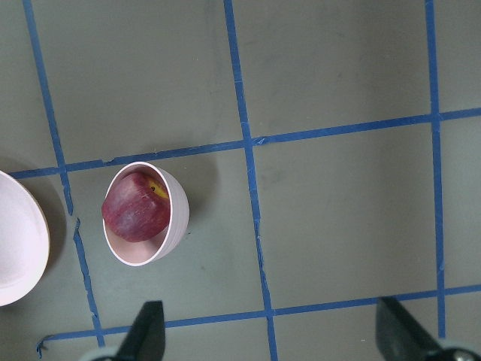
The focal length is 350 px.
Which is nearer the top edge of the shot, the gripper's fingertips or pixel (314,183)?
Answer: pixel (314,183)
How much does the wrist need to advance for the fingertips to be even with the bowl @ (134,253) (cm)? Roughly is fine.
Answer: 25
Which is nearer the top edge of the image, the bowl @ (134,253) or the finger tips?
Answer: the bowl @ (134,253)
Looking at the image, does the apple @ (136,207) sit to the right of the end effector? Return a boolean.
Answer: false
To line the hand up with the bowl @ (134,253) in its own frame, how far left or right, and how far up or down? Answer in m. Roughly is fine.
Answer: left 0.14, then down 0.05
